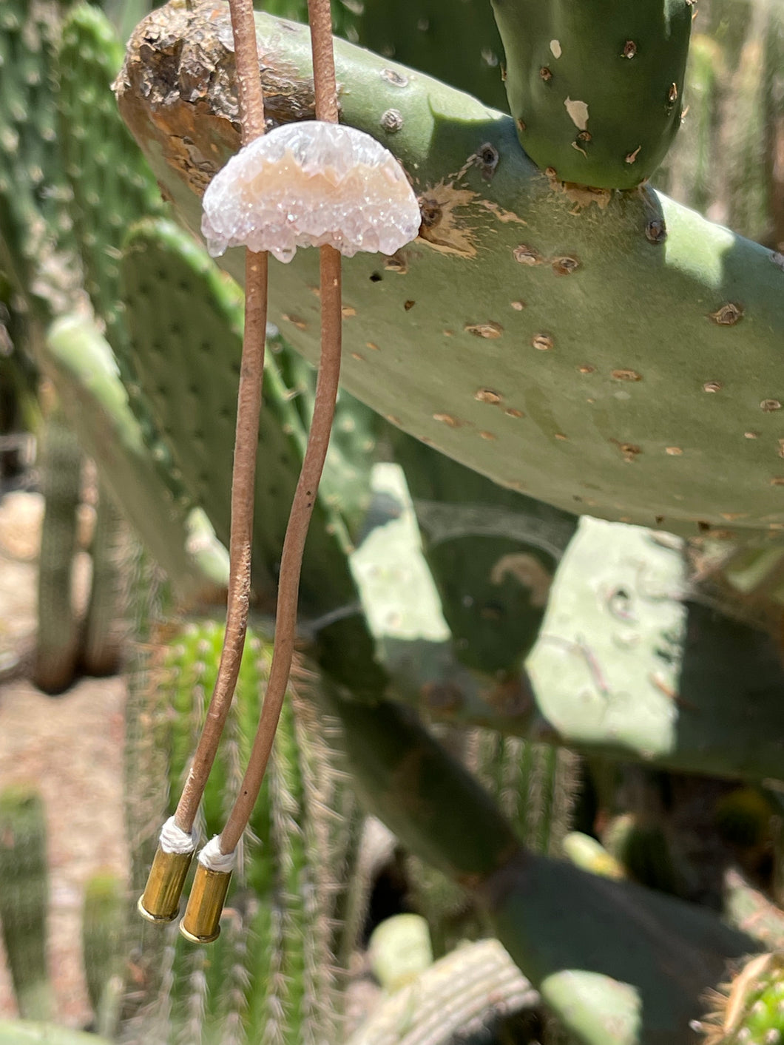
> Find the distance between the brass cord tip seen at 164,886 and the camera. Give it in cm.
26.3 cm
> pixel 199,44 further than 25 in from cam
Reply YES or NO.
NO
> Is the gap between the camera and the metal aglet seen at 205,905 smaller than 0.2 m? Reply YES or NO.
NO
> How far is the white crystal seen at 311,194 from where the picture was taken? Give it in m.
0.237 m
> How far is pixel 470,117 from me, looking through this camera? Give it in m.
0.297 m
